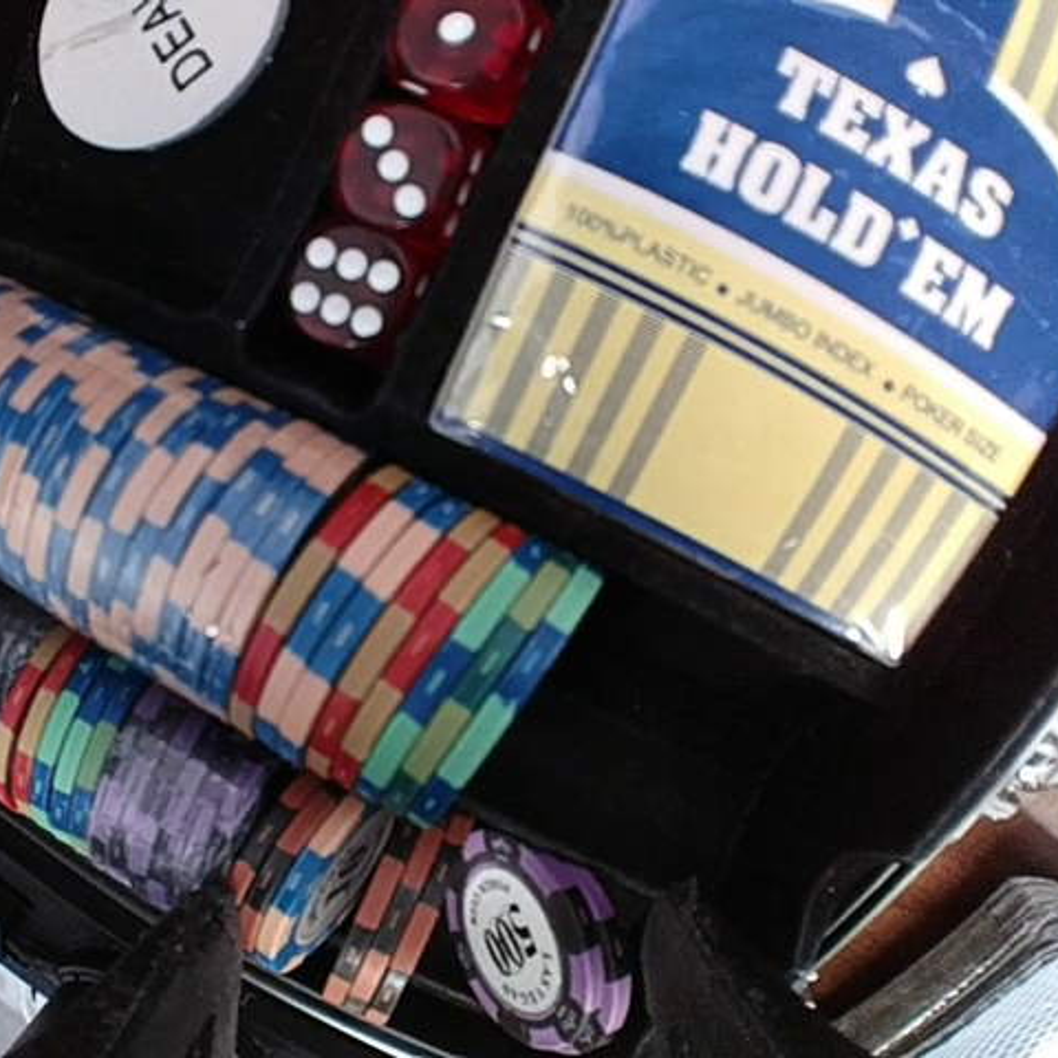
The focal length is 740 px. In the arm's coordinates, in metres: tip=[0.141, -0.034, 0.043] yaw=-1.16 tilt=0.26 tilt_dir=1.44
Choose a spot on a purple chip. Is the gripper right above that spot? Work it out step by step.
Purple chip: at (536, 944)
Going straight down, the gripper lands at: (458, 880)
Error right in the image ≈ 0.013 m
Error up in the image ≈ -0.010 m
Image right, in the arm's axes = (cos(yaw), sin(yaw)) = (cos(-1.16), sin(-1.16)) = (0.399, -0.917)
Image up, in the arm's axes = (-sin(yaw), cos(yaw)) = (0.917, 0.399)
Move = error right × image right + error up × image up = 0.013 × (0.399, -0.917) + (-0.010) × (0.917, 0.399) = (-0.004, -0.016) m
Target = tip + move = (0.141, -0.034) + (-0.004, -0.016) = (0.137, -0.050) m
Length of the move = √((-0.004)² + (-0.016)²) = 0.016 m
Lined up (within 0.02 m)? 0.016 < 0.02, so yes
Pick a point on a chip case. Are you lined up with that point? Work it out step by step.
Chip case: at (702, 750)
Going straight down, the gripper lands at: (458, 880)
Error right in the image ≈ 0.036 m
Error up in the image ≈ 0.015 m
Image right, in the arm's axes = (cos(yaw), sin(yaw)) = (cos(-1.16), sin(-1.16)) = (0.399, -0.917)
Image up, in the arm's axes = (-sin(yaw), cos(yaw)) = (0.917, 0.399)
Move = error right × image right + error up × image up = 0.036 × (0.399, -0.917) + 0.015 × (0.917, 0.399) = (0.028, -0.027) m
Target = tip + move = (0.141, -0.034) + (0.028, -0.027) = (0.169, -0.061) m
Length of the move = √(0.028² + (-0.027)²) = 0.039 m
Lined up (within 0.02 m)? 0.039 ≥ 0.02, so no
